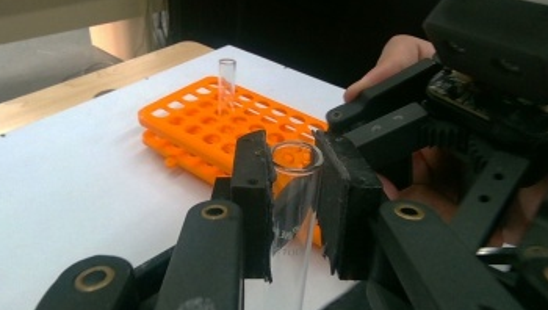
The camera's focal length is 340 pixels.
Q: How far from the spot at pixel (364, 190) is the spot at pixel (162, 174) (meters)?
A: Around 0.295 m.
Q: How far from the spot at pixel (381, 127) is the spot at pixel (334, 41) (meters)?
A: Around 1.090 m.
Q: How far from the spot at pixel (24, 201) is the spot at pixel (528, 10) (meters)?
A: Around 0.360 m.
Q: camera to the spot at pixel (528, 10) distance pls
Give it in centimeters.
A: Around 9.6 cm.
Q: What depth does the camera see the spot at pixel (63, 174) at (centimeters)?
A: Around 32.1 cm.
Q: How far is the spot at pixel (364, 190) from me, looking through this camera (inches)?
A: Around 3.1 in.
